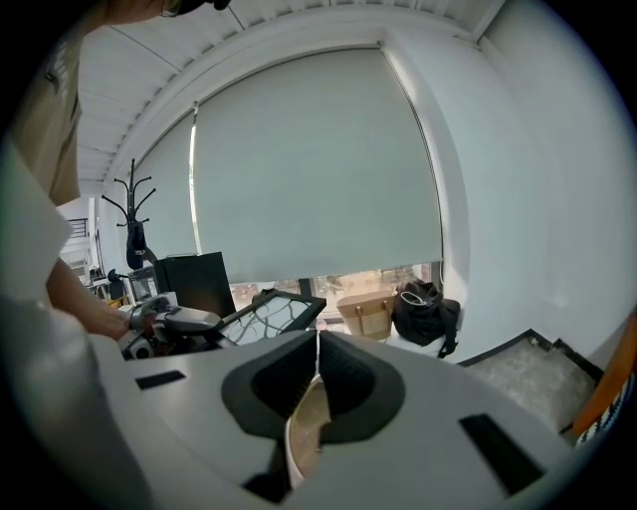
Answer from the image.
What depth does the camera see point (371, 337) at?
~73.4 cm.
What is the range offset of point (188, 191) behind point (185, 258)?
~42.7 cm.
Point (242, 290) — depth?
~107.0 cm.
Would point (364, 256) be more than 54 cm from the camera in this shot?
Yes.
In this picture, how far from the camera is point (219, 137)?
~84.5 cm.
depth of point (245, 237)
~91.6 cm.
